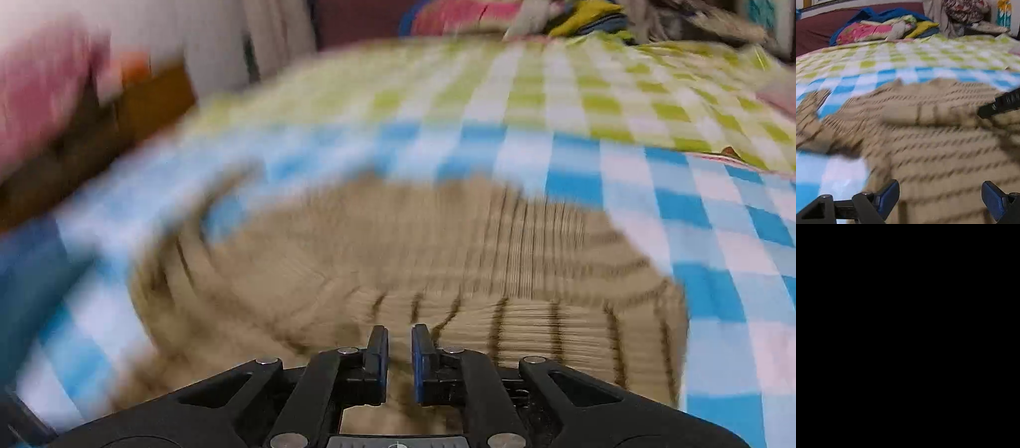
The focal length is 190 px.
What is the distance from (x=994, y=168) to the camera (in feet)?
0.65

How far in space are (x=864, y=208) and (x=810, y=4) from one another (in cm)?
258.3

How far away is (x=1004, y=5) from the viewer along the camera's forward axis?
1.51 metres

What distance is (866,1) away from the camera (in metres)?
1.88

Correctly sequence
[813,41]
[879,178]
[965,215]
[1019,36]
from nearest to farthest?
1. [965,215]
2. [879,178]
3. [1019,36]
4. [813,41]

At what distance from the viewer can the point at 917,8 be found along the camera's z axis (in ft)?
6.20

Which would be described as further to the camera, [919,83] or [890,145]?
[919,83]

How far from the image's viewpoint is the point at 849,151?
0.823ft

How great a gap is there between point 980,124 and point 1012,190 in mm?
123

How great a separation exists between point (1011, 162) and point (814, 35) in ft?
7.33

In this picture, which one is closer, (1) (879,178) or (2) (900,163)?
(1) (879,178)

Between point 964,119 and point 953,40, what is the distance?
36.92 inches

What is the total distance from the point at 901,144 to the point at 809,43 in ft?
7.02

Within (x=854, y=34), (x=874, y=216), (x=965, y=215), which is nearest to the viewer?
(x=874, y=216)

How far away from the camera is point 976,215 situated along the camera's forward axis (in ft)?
0.49

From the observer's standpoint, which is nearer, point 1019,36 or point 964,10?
point 1019,36

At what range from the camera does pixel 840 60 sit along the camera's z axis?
0.77m

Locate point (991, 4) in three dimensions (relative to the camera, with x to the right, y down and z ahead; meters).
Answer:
(0.871, -1.278, 1.741)

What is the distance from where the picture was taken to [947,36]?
1875 mm

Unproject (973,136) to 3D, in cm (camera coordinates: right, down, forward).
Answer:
(9.2, 3.4, 25.4)

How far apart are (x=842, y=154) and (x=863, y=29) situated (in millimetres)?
1644

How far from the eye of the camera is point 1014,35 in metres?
1.35

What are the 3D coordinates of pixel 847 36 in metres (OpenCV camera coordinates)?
(-0.606, -0.735, 1.657)
